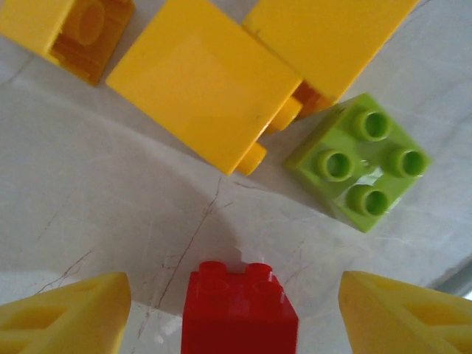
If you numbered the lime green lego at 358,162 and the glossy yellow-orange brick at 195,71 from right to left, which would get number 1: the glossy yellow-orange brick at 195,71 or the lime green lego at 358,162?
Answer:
The lime green lego.
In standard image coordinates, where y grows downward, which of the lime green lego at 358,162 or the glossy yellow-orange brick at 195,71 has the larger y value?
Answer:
The lime green lego.
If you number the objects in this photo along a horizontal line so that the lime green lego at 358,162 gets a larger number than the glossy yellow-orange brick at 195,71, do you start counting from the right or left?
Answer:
Left.
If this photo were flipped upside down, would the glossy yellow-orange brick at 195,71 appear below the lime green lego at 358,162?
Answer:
Yes.
